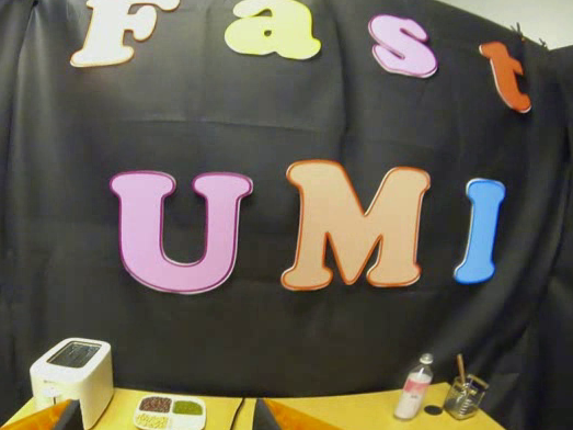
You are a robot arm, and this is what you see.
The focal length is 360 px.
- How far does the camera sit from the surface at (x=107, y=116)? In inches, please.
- 29.4 in.
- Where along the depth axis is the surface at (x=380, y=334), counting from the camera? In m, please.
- 0.833 m.
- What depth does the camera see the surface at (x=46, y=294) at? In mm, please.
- 676 mm.
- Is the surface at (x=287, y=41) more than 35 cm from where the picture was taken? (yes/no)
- Yes.
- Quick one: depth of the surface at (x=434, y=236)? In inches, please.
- 33.1 in.
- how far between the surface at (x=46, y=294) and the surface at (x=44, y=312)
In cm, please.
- 5.5 cm.
